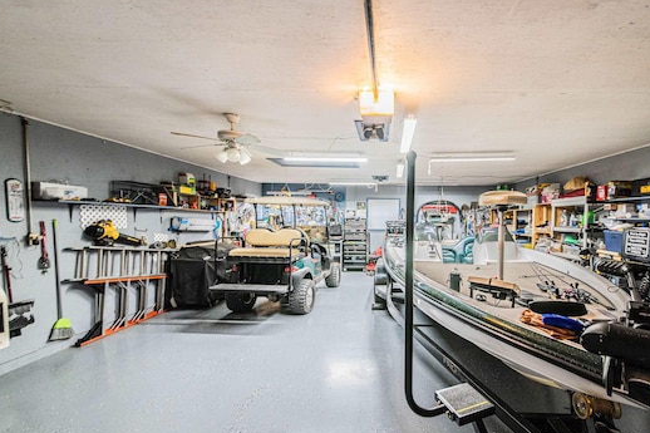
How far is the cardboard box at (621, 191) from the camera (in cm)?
412.1
